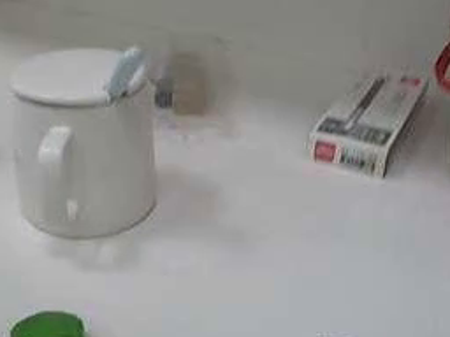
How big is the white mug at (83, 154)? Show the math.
True size ≈ 12.0 cm
Edge pixels: (80, 49), (87, 235)
Apparent size = √((87 − 80)² + (235 − 49)²) = 186 px
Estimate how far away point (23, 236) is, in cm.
44.2
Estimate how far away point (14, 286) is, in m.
0.399
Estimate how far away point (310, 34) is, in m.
0.663
